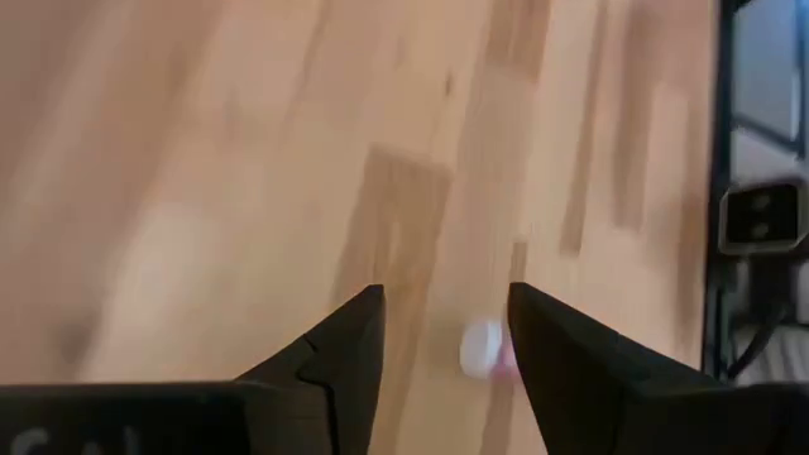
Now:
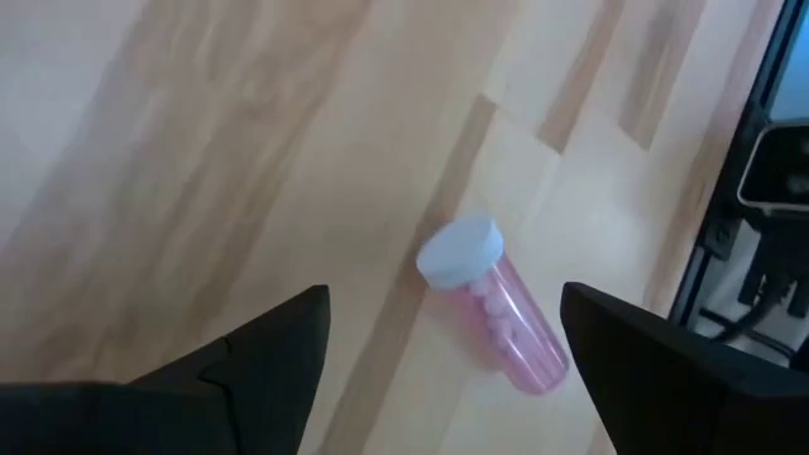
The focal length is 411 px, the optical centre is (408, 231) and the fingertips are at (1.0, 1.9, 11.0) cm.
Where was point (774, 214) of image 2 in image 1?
[752, 255]
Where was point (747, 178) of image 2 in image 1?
[725, 232]
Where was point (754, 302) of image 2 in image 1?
[755, 331]
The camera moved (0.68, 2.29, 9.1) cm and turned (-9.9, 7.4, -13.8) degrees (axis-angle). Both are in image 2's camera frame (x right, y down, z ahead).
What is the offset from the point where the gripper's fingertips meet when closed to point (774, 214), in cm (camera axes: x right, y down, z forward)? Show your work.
Match in image 1: (752, 255)
Lens distortion: small
Without the rotation = (752, 255) rotated by (9.9, -7.4, 13.8) degrees = (662, 253)
Parallax in x = 662 - 774 = -112 px
Pixels from centre = 662 - 408 = 254 px
Depth = (focal length × move right - pixels from centre × move ahead) / parallax = (411 × 0.68 - 254 × 9.1) / (-112) = (279.48 - 2311.4) / (-112) = -2031.92 / (-112) = 18.1 cm
Right of the camera ≈ 16.3 cm
Down from the camera ≈ -0.8 cm
From the fingertips = (right, down, depth) - fingertips = (16.3, -0.8, 18.1) - (1.0, 1.9, 11.0) = (15.3, -2.7, 7.1) cm
Between the fingers? no
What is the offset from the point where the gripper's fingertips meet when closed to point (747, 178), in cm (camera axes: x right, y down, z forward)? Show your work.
Match in image 1: (725, 232)
Lens distortion: small
Without the rotation = (725, 232) rotated by (9.9, -7.4, 13.8) degrees = (648, 228)
Parallax in x = 648 - 747 = -99 px
Pixels from centre = 648 - 408 = 240 px
Depth = (focal length × move right - pixels from centre × move ahead) / parallax = (411 × 0.68 - 240 × 9.1) / (-99) = (279.48 - 2184) / (-99) = -1904.52 / (-99) = 19.2 cm
Right of the camera ≈ 16.1 cm
Down from the camera ≈ -2.5 cm
From the fingertips = (right, down, depth) - fingertips = (16.1, -2.5, 19.2) - (1.0, 1.9, 11.0) = (15.1, -4.4, 8.2) cm
Between the fingers? no
